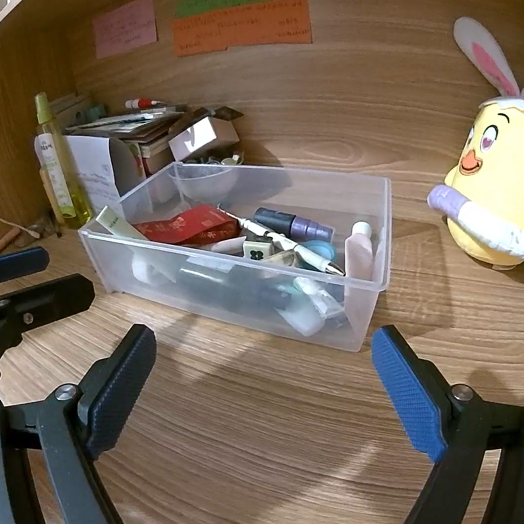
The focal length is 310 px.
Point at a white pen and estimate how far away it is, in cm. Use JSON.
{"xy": [310, 257], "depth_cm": 25.9}
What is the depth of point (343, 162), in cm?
40.4
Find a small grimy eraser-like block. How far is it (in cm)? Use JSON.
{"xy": [258, 248], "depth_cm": 27.2}
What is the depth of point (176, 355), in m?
0.23
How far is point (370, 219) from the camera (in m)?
0.31
